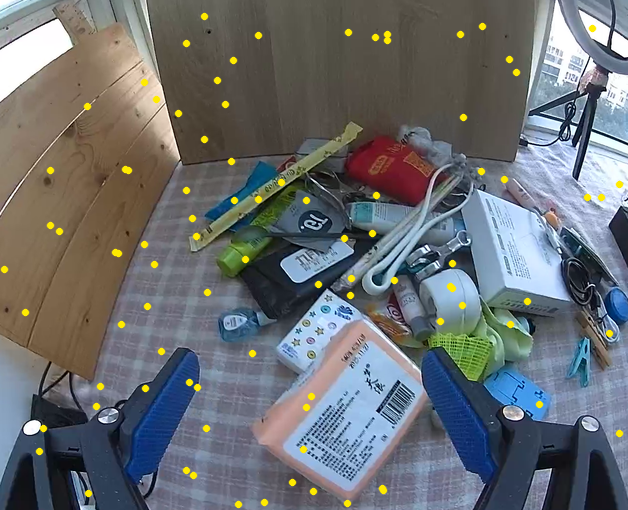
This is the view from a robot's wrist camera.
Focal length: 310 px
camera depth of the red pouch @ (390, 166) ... 33 centimetres.
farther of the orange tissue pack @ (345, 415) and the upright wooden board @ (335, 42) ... The upright wooden board.
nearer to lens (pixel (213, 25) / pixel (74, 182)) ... Pixel (74, 182).
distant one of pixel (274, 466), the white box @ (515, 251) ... The white box @ (515, 251).
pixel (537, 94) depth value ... 42 centimetres.
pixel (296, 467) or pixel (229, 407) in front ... Pixel (296, 467).
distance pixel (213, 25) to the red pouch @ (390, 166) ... 30 centimetres.
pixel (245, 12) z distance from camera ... 30 centimetres.
